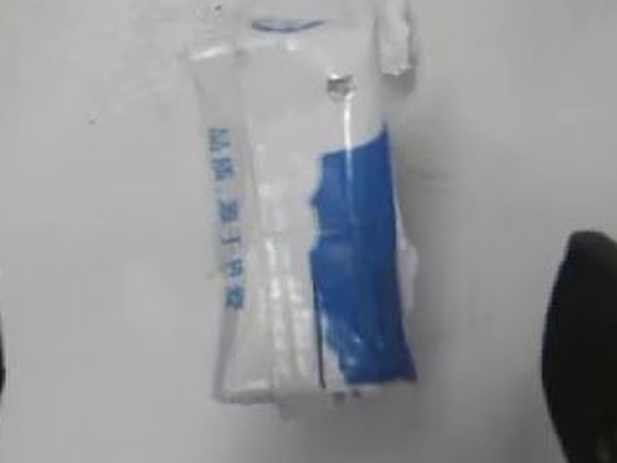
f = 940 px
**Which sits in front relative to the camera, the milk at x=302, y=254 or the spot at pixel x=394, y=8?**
The milk at x=302, y=254.

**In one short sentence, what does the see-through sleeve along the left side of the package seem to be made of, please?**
It seems to be made of thin, clear plastic.

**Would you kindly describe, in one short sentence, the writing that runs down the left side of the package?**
It is a vertical line of blue Chinese characters.

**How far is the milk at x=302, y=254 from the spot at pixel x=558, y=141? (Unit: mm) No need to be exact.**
124 mm.

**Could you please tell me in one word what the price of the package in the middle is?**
Unknown.

